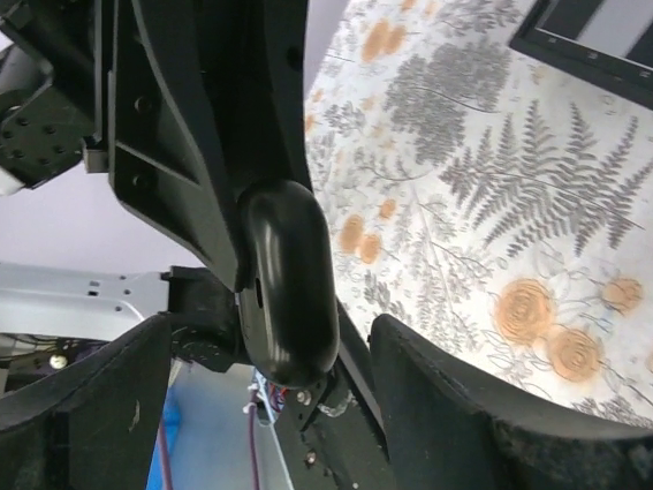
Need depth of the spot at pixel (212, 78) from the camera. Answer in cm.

Roughly 19.3 centimetres.

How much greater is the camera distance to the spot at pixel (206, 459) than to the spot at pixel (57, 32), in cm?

Roughly 43.1 centimetres.

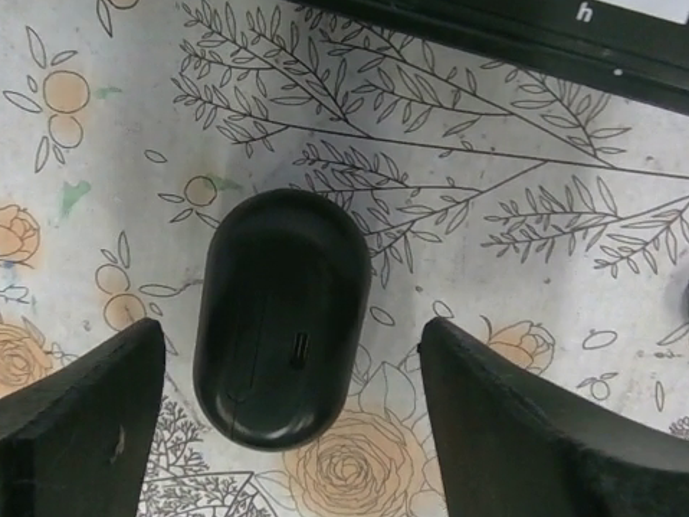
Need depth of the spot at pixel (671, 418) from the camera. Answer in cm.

Roughly 16.6 centimetres.

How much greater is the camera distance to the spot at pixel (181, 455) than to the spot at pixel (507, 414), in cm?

Roughly 9.0 centimetres.

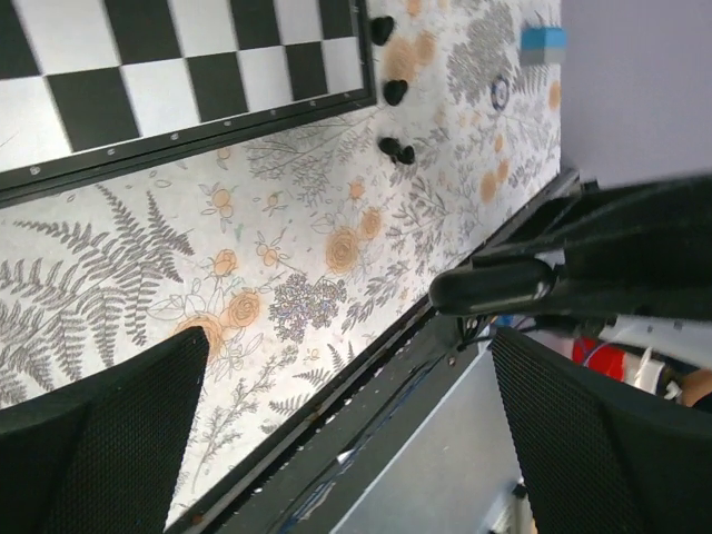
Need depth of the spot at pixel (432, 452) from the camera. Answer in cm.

Roughly 60.4 centimetres.

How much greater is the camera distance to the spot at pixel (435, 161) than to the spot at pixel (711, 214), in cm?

Roughly 27.3 centimetres.

